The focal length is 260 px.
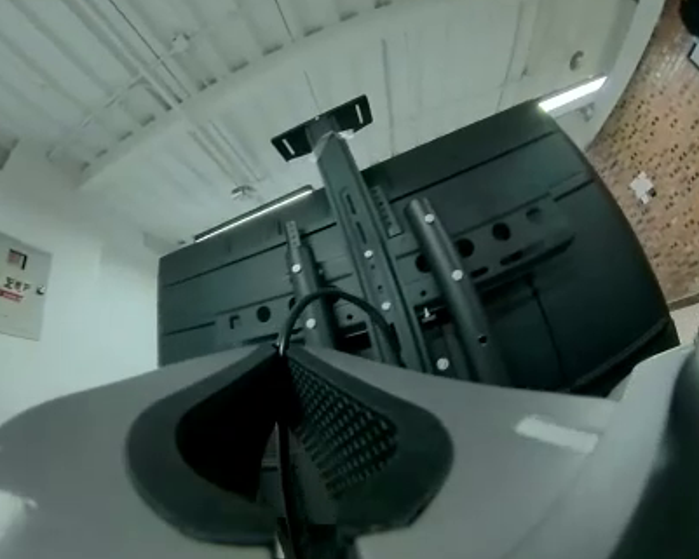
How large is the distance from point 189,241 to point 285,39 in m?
2.480

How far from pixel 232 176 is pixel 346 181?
1917 mm

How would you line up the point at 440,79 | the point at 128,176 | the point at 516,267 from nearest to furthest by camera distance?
the point at 516,267 → the point at 128,176 → the point at 440,79

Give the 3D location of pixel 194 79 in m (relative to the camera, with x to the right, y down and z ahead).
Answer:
(-0.866, -1.172, 1.073)

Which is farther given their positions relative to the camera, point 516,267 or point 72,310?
point 72,310

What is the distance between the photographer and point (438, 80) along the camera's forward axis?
5.800 ft

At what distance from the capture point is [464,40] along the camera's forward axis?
1.460 metres

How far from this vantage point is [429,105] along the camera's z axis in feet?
6.585

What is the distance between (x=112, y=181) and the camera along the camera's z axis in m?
1.326

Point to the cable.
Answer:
(279,460)

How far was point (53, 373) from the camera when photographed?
919 mm

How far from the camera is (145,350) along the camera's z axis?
1.776m

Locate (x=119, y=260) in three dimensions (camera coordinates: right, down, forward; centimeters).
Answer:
(-186.1, -7.2, 164.9)

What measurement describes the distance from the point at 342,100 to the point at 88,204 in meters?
2.188

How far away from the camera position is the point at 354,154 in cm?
229.4

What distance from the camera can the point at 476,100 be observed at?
83.09 inches

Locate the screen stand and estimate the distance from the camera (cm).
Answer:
(366, 241), 45.2 cm

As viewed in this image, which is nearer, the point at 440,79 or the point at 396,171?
the point at 396,171

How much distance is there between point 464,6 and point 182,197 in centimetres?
267.9
